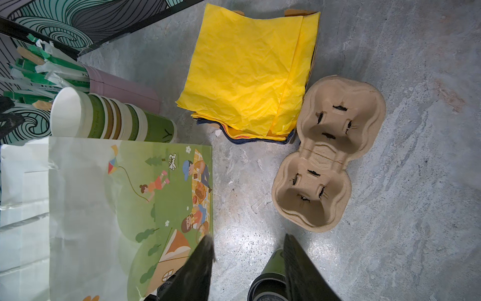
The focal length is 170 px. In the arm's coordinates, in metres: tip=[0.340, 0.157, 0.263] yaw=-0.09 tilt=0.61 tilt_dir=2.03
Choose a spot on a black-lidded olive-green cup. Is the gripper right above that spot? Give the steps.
Black-lidded olive-green cup: at (269, 274)
Going straight down, the gripper lands at: (287, 187)
Gap right in the picture ≈ -0.021 m
Gap up in the picture ≈ -0.112 m
Picture right, in the arm's axes = (cos(yaw), sin(yaw)) = (cos(-0.09), sin(-0.09)) = (0.996, -0.090)
Picture up, in the arm's axes = (-sin(yaw), cos(yaw)) = (0.090, 0.996)
Move = gap right × picture right + gap up × picture up = -0.021 × (0.996, -0.090) + (-0.112) × (0.090, 0.996) = (-0.031, -0.110) m
New position = tip + move = (0.340, 0.157) + (-0.031, -0.110) = (0.309, 0.047) m
Distance to move = √((-0.031)² + (-0.110)²) = 0.114 m
Lined up (within 0.02 m)? 0.114 ≥ 0.02, so no
